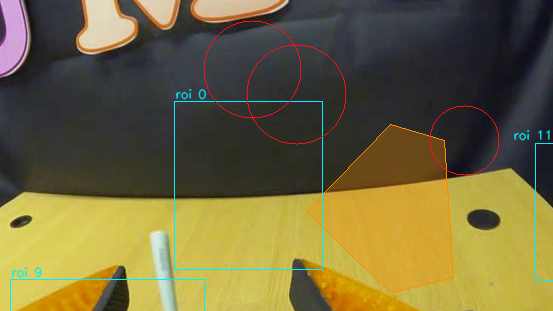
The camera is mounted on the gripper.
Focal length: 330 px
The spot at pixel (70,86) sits 0.480m from the camera.
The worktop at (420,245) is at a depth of 0.380m.
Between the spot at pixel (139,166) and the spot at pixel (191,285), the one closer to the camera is the spot at pixel (191,285).
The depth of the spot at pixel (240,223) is 0.498m.
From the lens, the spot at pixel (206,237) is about 0.467m away.
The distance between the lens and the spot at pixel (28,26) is 0.408m.
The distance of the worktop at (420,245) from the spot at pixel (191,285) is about 0.294m.
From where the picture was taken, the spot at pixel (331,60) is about 0.481m away.
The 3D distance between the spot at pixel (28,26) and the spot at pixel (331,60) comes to 0.533m.
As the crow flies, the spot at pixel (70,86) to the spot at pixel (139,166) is 0.215m.
